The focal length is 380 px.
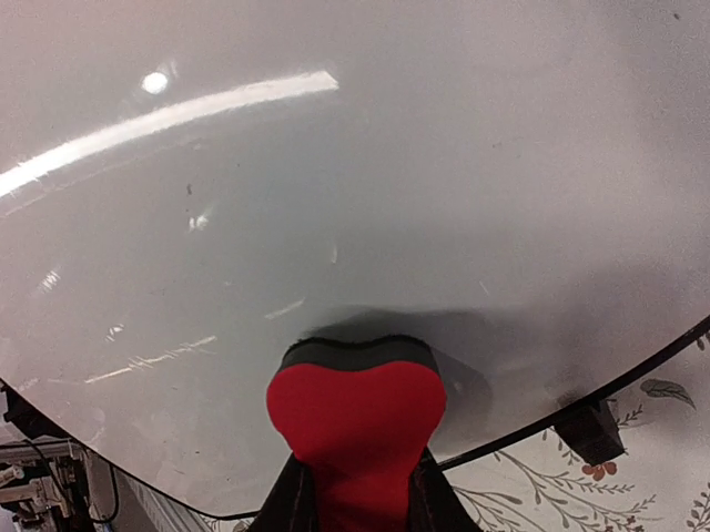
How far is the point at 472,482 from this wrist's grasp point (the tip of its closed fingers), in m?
0.083

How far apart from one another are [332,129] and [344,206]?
0.054 ft

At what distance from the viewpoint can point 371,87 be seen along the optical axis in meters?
0.064

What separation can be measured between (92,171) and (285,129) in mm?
55

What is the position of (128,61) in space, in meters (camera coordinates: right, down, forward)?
(-0.050, -0.044, 0.064)

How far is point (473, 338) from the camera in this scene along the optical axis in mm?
94

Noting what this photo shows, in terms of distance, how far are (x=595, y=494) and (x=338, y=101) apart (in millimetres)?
163

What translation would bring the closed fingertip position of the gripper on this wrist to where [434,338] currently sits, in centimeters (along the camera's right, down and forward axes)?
(1.9, -3.3, 0.2)

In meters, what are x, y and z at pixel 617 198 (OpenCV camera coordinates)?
(0.056, -0.014, 0.068)

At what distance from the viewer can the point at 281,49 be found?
61mm

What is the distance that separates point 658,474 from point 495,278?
114 mm

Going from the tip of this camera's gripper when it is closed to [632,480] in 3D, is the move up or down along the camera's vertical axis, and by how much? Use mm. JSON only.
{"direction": "down", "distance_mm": 31}

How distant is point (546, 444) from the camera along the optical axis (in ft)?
0.415

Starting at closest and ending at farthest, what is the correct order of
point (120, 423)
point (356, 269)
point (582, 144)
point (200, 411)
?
point (582, 144), point (356, 269), point (200, 411), point (120, 423)

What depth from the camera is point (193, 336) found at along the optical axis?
108 millimetres

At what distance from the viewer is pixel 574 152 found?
0.064m

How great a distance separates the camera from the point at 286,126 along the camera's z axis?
7.0cm

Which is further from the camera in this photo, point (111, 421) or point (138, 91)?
point (111, 421)

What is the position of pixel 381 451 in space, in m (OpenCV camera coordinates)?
(0.005, 0.041, 0.076)

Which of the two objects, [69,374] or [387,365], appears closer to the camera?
[387,365]

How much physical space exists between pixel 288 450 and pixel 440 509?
9.6 centimetres

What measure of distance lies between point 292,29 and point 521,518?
18.6 cm

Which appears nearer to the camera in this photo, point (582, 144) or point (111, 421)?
point (582, 144)

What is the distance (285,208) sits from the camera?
0.262 ft

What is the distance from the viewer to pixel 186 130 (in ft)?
0.236

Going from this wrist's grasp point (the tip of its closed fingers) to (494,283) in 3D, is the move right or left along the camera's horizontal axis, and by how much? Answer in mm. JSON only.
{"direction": "right", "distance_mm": 30}

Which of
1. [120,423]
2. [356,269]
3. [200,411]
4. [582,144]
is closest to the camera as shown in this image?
[582,144]
